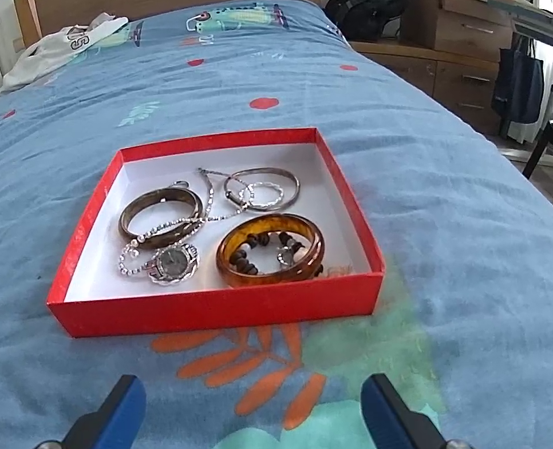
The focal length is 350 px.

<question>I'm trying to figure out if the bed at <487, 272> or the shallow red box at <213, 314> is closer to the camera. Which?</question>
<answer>the shallow red box</answer>
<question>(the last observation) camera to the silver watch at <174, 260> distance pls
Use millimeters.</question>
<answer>245 millimeters</answer>
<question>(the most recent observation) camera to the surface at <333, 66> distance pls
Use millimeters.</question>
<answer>710 millimeters</answer>
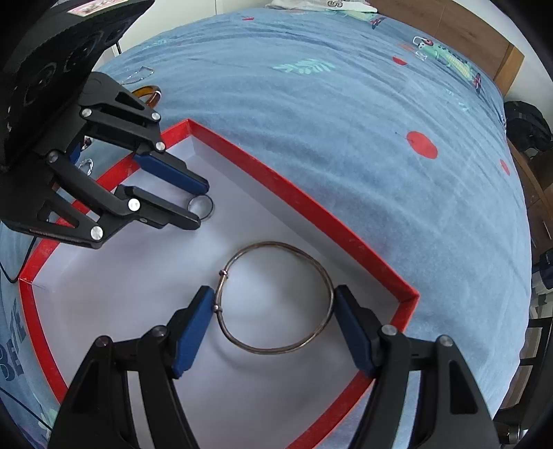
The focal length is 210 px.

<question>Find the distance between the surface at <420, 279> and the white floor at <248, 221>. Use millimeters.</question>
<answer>126 millimeters</answer>
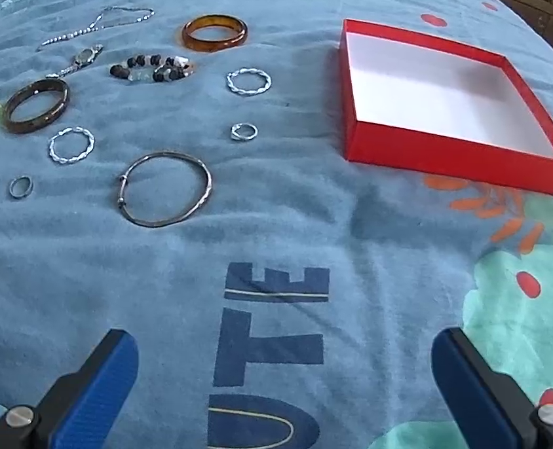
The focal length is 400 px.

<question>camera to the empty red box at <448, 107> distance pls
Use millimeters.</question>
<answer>370 millimeters</answer>
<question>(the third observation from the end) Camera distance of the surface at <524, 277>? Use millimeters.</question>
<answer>220 millimeters</answer>
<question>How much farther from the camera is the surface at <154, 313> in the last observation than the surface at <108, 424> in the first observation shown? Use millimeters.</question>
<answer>141 millimeters</answer>
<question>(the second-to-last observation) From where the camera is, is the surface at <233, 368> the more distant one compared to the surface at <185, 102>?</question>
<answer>no</answer>
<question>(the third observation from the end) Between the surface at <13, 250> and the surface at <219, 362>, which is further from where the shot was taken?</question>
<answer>the surface at <13, 250></answer>
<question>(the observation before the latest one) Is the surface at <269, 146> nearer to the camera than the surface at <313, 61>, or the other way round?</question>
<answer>the surface at <269, 146></answer>
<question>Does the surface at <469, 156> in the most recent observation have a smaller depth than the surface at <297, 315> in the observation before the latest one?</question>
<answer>no</answer>
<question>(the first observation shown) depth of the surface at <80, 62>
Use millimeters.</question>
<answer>1116 millimeters</answer>
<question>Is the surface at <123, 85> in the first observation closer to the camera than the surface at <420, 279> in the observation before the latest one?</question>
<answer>no</answer>
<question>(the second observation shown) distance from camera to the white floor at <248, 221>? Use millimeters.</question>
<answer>138 millimeters</answer>
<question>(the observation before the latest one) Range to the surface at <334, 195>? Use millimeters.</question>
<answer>144 millimeters</answer>
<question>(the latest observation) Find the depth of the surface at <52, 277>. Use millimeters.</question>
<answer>222 millimeters</answer>
